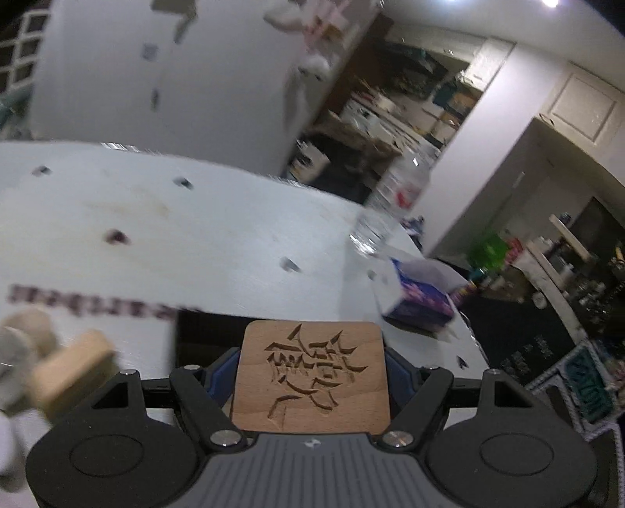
### Is distance camera to the square wooden coaster at pixel (312,375) smaller than 0.3 m? Write 1 for yes and 0 for no.
1

### farther from camera: the white table at pixel (218,234) or the point at (112,94)?
The point at (112,94) is deeper.

### does the point at (369,403) exceed 0.04 m in distance from the camera
Write 1 for yes and 0 for no.
1

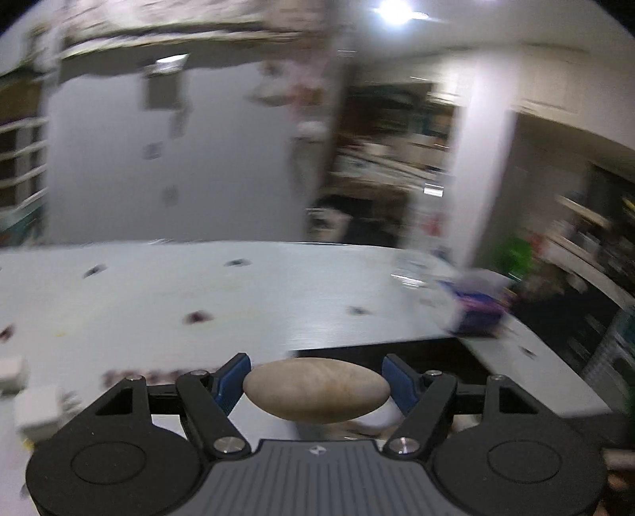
### Is distance camera to the point at (435,442) smaller than 0.1 m? Write 1 for yes and 0 for no.
1

### farther from camera: the white table at pixel (159,302) or the point at (567,322)?
The point at (567,322) is deeper.

### does the point at (72,285) exceed 0.5 m in distance from the camera
Write 1 for yes and 0 for no.
0

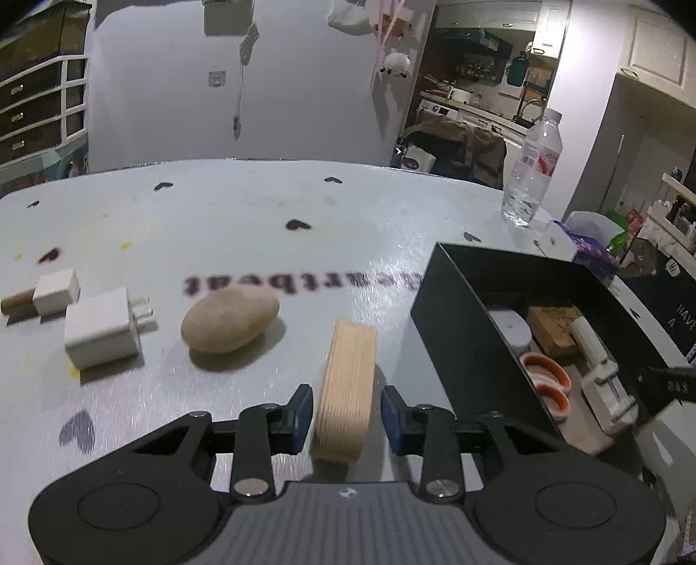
### Is distance camera to the desk at pixel (261,226) smaller than 0.2 m? Write 1 for yes and 0 for no.
0

### farther from camera: the stone at pixel (230,319) or the wooden block at pixel (348,387)?
The stone is deeper.

### does the point at (544,458) exceed 0.028 m in distance from the camera
Write 1 for yes and 0 for no.
1

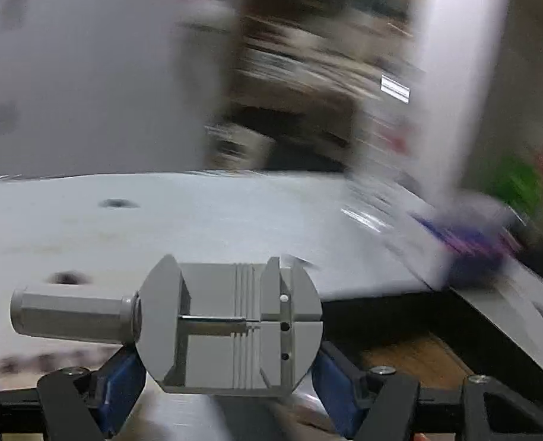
### Is distance camera to the black box at pixel (408,307) smaller than 0.14 m? Write 1 for yes and 0 for no.
0

### farther from camera: the point at (88,119) or the point at (276,166)?
The point at (276,166) is deeper.

### does the point at (65,200) exceed 1 m in distance from the camera
Write 1 for yes and 0 for no.
0

